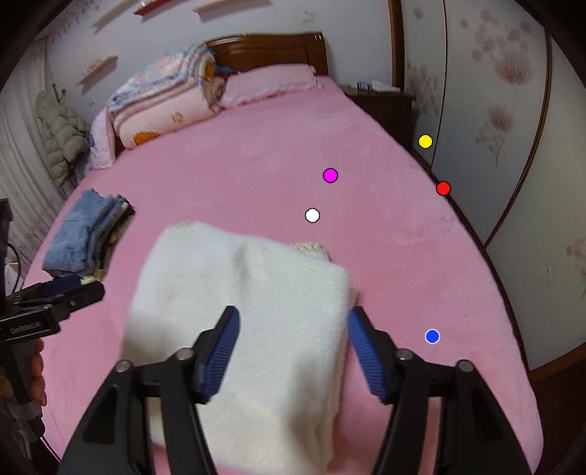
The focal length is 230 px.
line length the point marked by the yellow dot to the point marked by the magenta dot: 132.3 cm
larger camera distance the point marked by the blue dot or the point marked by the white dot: the point marked by the white dot
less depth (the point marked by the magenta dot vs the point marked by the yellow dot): the point marked by the magenta dot
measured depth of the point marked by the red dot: 116.1 cm
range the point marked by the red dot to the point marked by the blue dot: 132.1 cm
